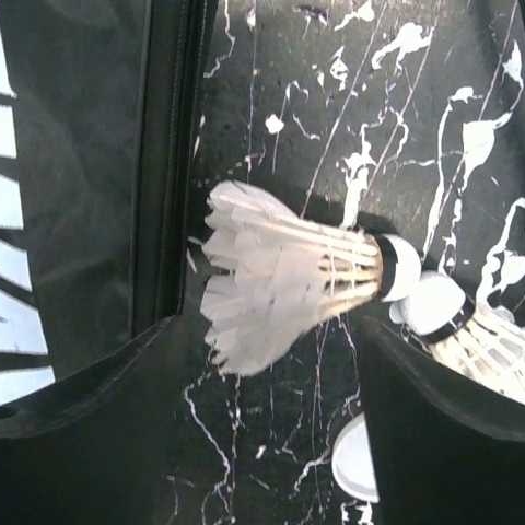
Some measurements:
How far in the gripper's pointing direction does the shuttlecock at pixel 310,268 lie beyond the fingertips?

0.8 in

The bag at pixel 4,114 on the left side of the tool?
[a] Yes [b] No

a

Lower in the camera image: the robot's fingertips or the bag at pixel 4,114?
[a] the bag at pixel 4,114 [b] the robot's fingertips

b

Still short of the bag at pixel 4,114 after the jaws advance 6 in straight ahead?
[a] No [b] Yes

a

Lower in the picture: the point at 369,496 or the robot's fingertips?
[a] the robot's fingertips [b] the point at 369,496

b

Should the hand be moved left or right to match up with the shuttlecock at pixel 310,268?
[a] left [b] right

b

